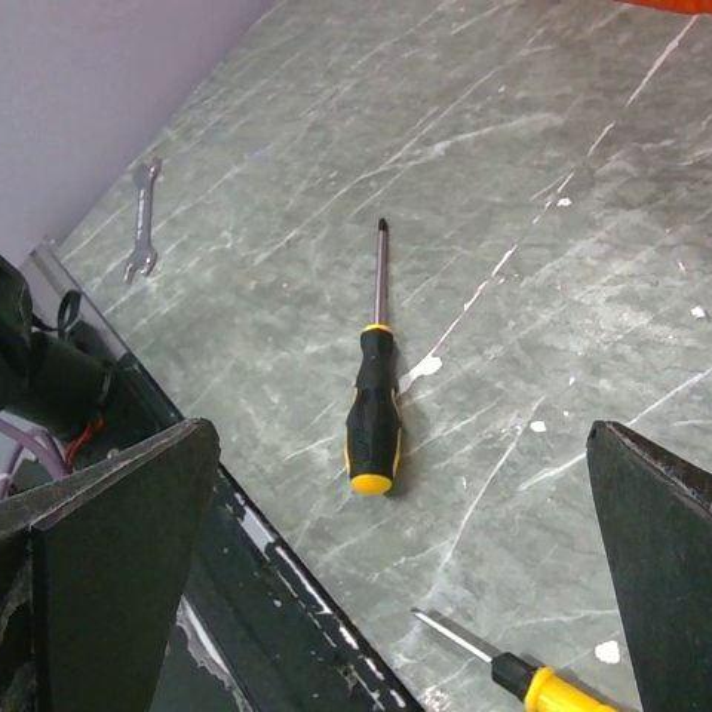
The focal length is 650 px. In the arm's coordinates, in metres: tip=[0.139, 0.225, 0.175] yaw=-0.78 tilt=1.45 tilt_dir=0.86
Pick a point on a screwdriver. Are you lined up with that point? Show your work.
Screwdriver: at (374, 426)
Where the gripper would land if lowered vertically: (601, 581)
Gap right in the image ≈ -0.099 m
Gap up in the image ≈ 0.083 m
Image right, in the arm's axes = (cos(yaw), sin(yaw)) = (cos(-0.78), sin(-0.78)) = (0.711, -0.703)
Image up, in the arm's axes = (-sin(yaw), cos(yaw)) = (0.703, 0.711)
Move = gap right × image right + gap up × image up = -0.099 × (0.711, -0.703) + 0.083 × (0.703, 0.711) = (-0.012, 0.129) m
Target = tip + move = (0.139, 0.225) + (-0.012, 0.129) = (0.127, 0.354) m
Distance to move = √((-0.012)² + 0.129²) = 0.130 m
Lined up (within 0.02 m)? 0.130 ≥ 0.02, so no
